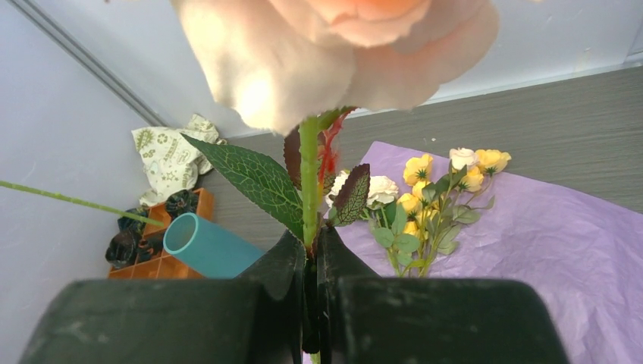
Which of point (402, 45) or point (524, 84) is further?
point (524, 84)

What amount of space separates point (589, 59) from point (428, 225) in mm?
450

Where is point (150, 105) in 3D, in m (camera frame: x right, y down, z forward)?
(-0.487, -0.235, 0.951)

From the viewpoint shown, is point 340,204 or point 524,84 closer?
point 340,204

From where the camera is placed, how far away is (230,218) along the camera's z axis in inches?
31.39

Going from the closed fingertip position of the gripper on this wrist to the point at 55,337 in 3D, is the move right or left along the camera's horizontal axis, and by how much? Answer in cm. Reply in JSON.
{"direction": "left", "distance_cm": 2.2}

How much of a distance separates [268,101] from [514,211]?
57.1 cm

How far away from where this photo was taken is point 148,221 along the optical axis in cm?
82.4

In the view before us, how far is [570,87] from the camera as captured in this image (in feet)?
2.003

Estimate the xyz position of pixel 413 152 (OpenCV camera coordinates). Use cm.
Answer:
(19.9, -7.1, 67.8)

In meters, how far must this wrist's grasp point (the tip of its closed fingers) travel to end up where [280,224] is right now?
0.582

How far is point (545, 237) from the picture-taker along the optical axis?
47.6 cm

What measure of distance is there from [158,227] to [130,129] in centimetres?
31.1

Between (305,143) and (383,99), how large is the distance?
2.6 centimetres

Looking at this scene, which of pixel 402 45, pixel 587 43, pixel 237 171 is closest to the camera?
pixel 402 45

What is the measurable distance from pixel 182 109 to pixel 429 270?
2.598 ft

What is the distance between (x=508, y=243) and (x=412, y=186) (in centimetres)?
18.2

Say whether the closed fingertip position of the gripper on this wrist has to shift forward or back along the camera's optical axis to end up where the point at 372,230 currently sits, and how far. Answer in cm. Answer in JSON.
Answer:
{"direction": "forward", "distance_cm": 43.0}

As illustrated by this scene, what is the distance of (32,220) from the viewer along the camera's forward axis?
70.4 cm

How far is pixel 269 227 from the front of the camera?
0.729 meters

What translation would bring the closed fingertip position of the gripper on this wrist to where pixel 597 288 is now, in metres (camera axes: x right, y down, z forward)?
(0.345, 0.107, 0.247)

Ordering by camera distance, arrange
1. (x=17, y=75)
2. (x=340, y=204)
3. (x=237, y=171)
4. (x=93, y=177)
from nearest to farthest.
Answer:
(x=237, y=171) → (x=340, y=204) → (x=17, y=75) → (x=93, y=177)

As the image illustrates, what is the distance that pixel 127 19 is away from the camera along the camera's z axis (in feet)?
2.361

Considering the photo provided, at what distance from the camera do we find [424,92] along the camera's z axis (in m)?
0.070

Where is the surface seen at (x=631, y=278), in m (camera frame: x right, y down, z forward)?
(0.394, 0.116, 0.408)

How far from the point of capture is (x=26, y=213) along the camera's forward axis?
69.6 cm
